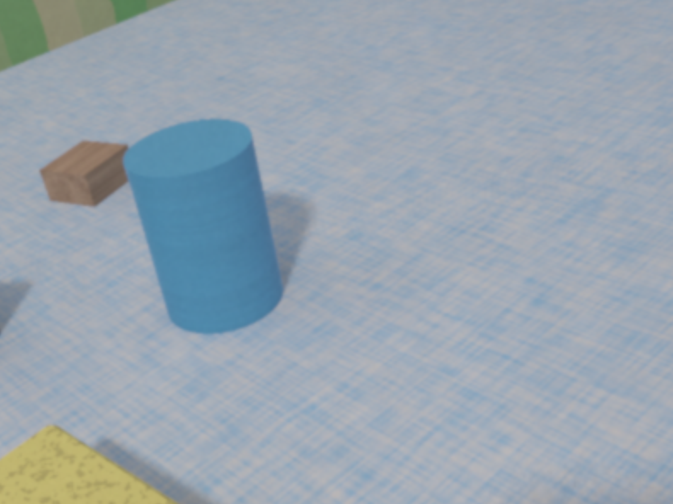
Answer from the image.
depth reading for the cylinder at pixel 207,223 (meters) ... 0.336
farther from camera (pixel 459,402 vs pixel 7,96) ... pixel 7,96
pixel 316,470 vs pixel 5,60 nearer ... pixel 316,470
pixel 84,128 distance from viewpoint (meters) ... 0.575
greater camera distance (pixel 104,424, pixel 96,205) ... pixel 96,205
